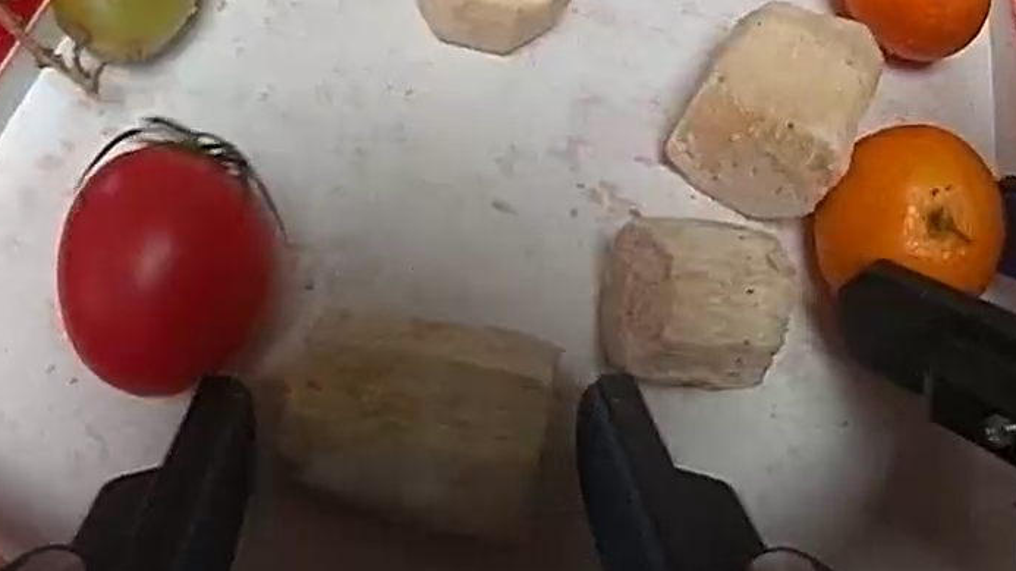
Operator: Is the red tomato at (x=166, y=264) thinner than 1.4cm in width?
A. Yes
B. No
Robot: B
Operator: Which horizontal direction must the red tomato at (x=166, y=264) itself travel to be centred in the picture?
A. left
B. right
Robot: B
